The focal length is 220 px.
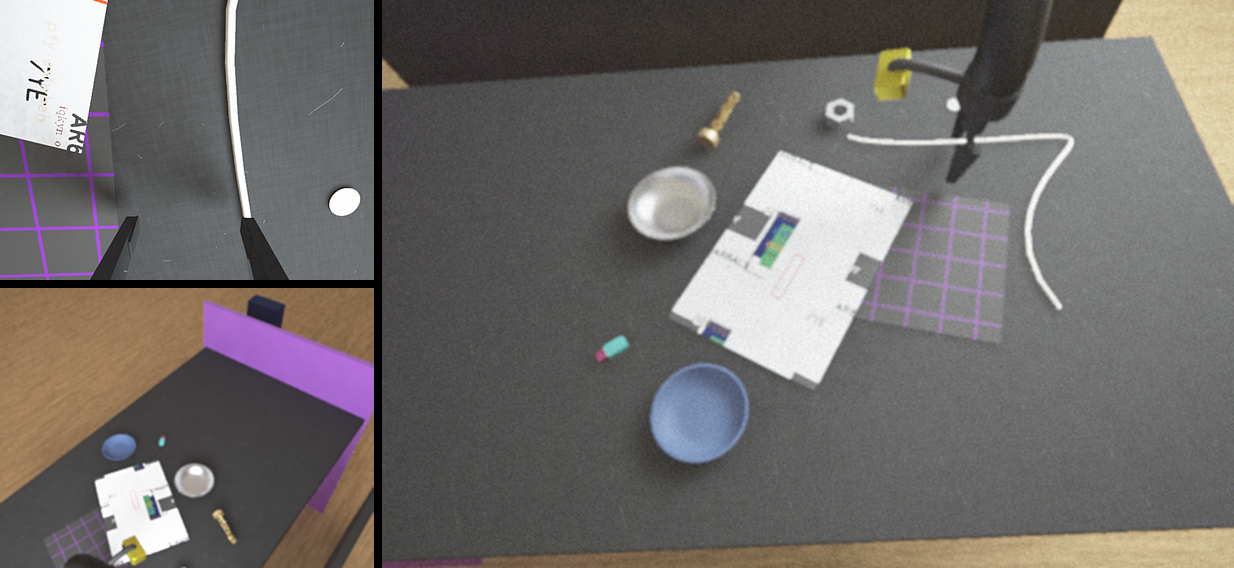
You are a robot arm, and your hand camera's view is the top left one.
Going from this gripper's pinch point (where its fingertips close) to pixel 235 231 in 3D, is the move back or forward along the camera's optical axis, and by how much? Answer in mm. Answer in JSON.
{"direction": "forward", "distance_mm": 23}

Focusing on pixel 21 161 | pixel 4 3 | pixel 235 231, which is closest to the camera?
pixel 4 3

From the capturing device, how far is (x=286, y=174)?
0.159 m

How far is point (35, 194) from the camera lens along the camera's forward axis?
153mm

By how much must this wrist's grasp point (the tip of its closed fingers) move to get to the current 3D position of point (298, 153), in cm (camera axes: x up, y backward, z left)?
(4.6, -0.8, -7.8)

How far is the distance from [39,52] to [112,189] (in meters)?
0.097

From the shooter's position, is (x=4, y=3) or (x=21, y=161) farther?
(x=21, y=161)

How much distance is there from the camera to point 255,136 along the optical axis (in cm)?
15.1

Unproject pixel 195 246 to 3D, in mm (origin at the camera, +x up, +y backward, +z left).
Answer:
(-83, -172, -7)

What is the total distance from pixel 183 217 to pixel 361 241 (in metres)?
0.147

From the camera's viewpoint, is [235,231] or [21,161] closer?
[21,161]

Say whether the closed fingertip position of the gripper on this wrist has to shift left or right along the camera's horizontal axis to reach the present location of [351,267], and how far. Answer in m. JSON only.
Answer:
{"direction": "right", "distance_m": 0.137}

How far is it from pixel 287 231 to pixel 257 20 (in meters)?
0.155

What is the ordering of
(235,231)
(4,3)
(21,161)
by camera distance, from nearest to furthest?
(4,3)
(21,161)
(235,231)

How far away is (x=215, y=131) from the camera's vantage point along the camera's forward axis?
0.488ft

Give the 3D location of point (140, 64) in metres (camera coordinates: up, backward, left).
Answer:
(0.047, -0.136, 0.029)

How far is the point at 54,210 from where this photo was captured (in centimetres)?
15.6

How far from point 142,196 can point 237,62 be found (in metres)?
0.113

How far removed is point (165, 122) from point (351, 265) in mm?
196

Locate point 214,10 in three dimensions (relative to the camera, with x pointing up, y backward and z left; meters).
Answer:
(0.077, -0.130, -0.016)

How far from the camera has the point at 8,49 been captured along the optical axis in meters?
0.128

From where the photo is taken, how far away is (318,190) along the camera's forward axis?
0.164 meters

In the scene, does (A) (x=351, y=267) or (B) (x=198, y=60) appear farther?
(A) (x=351, y=267)

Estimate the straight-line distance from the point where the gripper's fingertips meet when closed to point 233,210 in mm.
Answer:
38

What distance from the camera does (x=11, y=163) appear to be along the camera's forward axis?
0.146 metres

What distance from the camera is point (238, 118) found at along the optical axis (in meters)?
0.147

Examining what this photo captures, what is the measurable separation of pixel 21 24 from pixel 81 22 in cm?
3.4
